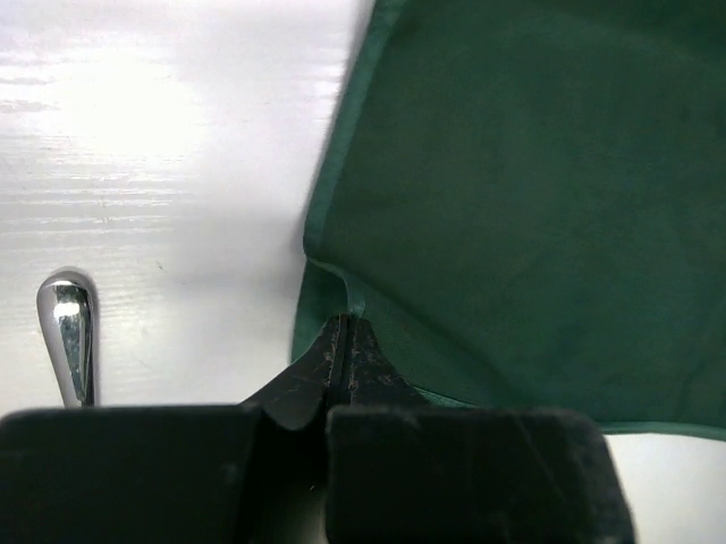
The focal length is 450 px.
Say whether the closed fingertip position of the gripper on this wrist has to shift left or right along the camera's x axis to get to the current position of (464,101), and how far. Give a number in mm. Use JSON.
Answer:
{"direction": "right", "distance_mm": 45}

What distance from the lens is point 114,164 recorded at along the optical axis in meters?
0.15

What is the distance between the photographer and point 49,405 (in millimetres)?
173

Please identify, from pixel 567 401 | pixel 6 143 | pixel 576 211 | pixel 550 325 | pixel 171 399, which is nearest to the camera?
pixel 6 143

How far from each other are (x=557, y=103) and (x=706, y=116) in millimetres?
81

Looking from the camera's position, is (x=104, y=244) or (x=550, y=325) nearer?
(x=104, y=244)

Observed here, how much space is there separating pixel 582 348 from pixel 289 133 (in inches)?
7.54

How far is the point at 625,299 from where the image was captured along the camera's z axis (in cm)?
23.8

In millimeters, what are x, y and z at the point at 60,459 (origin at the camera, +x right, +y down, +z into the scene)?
(-22, 13, 32)

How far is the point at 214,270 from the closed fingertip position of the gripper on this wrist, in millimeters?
61

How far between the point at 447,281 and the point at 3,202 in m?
0.17

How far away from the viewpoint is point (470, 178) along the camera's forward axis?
0.19m

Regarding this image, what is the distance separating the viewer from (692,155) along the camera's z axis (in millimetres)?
213

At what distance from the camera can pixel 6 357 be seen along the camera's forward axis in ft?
0.53

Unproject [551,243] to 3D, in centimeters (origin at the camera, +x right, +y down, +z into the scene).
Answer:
(8.9, -1.7, 21.2)

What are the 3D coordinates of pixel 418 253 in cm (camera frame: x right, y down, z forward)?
(2.3, -1.1, 19.5)

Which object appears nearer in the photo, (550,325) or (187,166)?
(187,166)

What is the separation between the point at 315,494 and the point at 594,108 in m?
0.20

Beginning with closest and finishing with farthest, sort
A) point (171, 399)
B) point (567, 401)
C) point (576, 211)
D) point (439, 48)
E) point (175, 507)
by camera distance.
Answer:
point (175, 507) → point (439, 48) → point (171, 399) → point (576, 211) → point (567, 401)

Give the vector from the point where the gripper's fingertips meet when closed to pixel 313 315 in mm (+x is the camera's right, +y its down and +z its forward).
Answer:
(-17, 0, 41)

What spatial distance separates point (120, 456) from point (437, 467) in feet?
0.07

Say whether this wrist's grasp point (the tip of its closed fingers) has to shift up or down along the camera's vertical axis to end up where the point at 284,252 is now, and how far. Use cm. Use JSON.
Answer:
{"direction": "up", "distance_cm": 2.7}

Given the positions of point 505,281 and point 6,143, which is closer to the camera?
point 6,143

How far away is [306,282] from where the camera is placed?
0.606 ft

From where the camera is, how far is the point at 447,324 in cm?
21.4

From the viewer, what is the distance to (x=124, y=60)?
14.0cm
